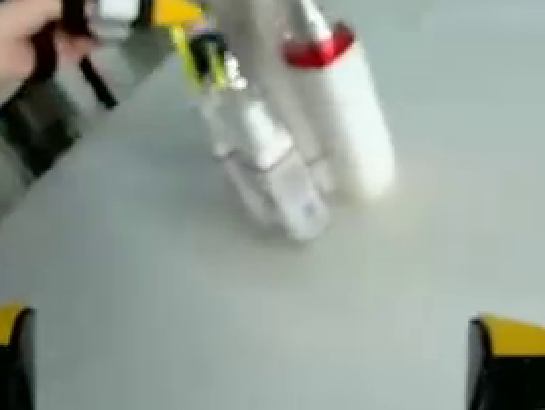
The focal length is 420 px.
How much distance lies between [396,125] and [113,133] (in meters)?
0.409

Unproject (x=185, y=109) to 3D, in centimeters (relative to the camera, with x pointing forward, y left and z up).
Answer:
(52.6, 11.3, 12.3)

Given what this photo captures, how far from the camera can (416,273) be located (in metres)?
0.246

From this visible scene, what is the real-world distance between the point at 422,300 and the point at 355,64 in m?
0.145

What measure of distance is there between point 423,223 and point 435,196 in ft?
0.082

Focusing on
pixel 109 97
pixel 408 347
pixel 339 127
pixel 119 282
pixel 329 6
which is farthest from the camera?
pixel 109 97

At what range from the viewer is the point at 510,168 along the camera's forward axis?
263mm

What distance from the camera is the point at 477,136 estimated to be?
11.66 inches

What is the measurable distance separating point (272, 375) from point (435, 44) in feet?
1.197

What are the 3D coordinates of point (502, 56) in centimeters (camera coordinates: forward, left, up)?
(34.6, -22.9, 13.4)

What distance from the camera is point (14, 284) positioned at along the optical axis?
15.60 inches

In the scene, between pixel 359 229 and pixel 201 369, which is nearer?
pixel 201 369

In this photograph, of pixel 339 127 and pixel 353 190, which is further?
pixel 353 190

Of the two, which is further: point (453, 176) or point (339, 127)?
point (453, 176)

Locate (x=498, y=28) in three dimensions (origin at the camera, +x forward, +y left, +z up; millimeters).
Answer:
(378, -252, 179)

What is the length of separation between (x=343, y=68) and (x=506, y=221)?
5.67 inches

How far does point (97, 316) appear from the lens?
12.63 inches

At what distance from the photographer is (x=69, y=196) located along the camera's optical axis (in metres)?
0.488

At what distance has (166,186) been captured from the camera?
41.8 cm

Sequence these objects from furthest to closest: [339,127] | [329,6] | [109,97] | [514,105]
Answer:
[109,97], [329,6], [514,105], [339,127]

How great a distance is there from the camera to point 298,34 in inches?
8.84

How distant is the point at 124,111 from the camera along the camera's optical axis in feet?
2.019

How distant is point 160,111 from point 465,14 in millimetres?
421
